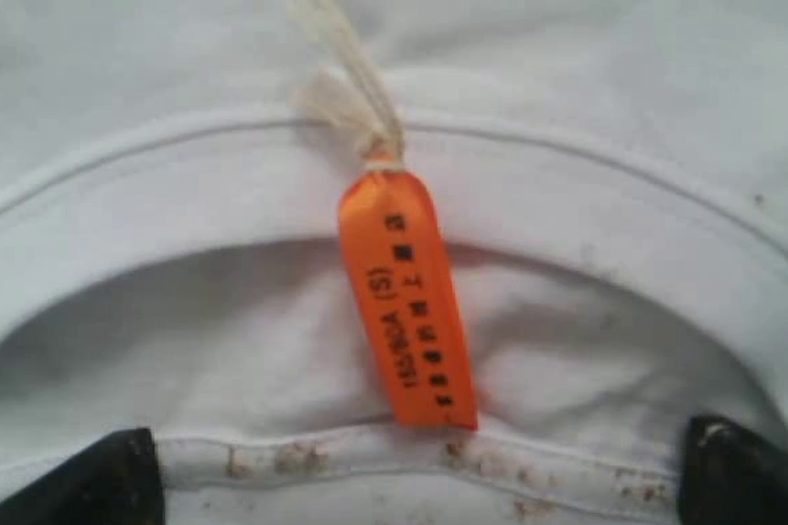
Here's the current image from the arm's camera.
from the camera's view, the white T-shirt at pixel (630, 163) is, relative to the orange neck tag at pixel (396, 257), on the right.
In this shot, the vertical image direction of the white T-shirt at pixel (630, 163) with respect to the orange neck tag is up.
